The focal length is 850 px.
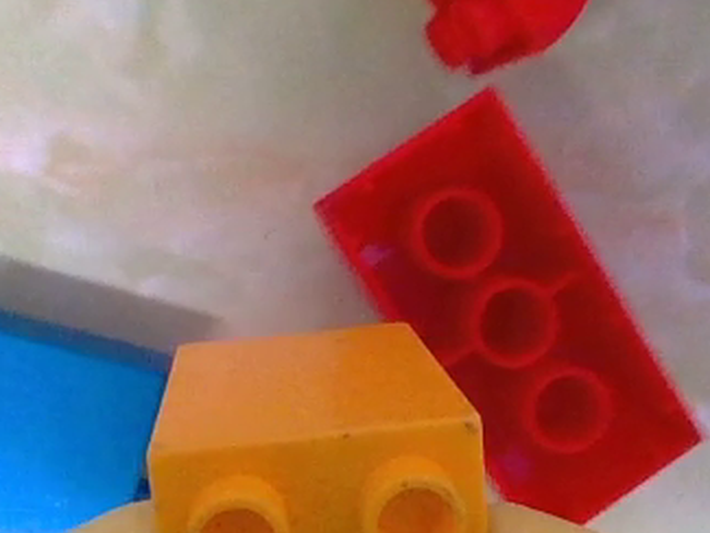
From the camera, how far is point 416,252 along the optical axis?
126mm

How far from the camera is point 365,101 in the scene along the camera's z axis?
0.144 m

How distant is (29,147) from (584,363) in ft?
0.312

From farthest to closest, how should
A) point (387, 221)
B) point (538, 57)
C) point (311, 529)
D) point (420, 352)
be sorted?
point (538, 57), point (387, 221), point (420, 352), point (311, 529)

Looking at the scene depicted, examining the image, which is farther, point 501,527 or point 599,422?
point 599,422

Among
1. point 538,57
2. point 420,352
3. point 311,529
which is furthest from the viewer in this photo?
point 538,57

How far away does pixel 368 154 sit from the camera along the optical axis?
14.5cm

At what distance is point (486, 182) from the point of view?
0.419ft

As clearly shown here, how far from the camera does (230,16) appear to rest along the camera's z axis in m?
0.139

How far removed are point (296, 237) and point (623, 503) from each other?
77 millimetres

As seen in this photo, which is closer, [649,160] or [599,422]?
[599,422]

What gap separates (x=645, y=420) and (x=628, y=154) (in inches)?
1.87

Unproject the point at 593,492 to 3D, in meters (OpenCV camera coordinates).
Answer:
(0.036, 0.034, 0.134)

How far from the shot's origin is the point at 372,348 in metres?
0.108

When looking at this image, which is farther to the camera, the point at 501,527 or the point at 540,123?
the point at 540,123

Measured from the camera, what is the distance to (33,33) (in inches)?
5.30

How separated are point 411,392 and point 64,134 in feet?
0.260

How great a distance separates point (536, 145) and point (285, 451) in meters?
0.088

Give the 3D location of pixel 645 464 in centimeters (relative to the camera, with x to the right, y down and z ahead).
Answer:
(4.4, 3.0, 13.4)

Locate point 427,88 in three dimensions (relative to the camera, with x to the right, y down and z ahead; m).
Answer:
(0.012, -0.031, 0.146)

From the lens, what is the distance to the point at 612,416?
0.441ft

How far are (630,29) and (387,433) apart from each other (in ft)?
0.331

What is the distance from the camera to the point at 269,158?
0.143 meters
